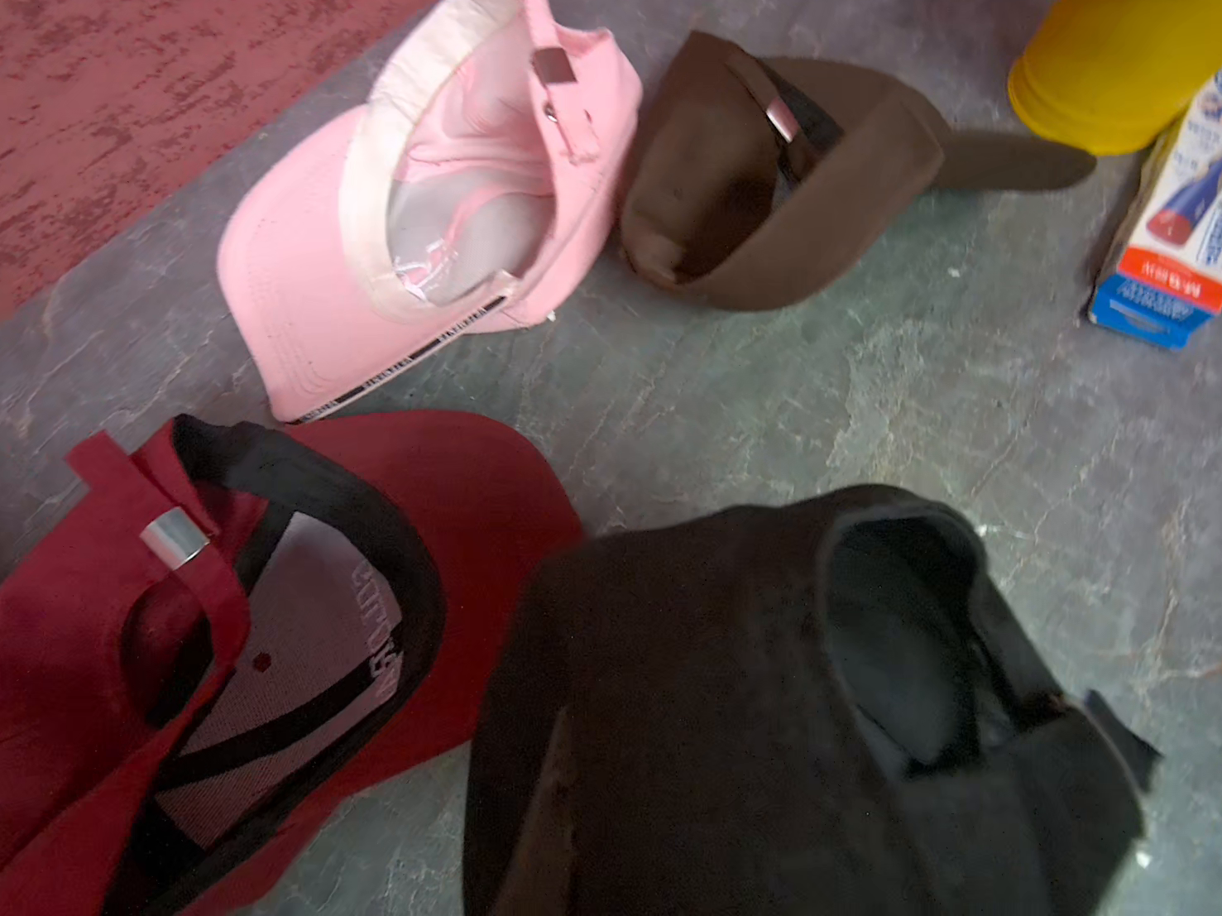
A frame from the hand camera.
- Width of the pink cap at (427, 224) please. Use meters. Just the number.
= 0.170
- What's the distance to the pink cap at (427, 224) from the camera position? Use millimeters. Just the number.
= 363
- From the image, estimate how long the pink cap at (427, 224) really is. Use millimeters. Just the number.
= 268
